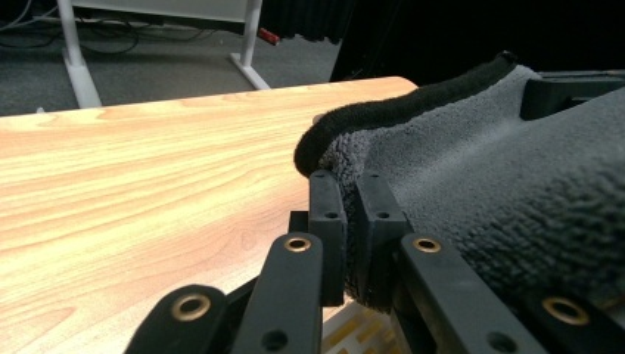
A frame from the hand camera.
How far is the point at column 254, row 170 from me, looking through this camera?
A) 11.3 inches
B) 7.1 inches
A) 11.3 inches
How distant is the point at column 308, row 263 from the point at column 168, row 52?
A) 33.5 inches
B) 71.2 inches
B) 71.2 inches
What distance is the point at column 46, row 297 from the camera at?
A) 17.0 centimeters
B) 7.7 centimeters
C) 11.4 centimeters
A) 17.0 centimeters
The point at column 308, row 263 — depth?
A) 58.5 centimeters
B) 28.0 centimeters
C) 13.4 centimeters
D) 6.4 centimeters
D) 6.4 centimeters
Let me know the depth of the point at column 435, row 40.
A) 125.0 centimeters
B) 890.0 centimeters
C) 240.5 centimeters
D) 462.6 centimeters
A) 125.0 centimeters
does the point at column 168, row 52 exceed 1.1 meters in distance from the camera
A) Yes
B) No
A) Yes
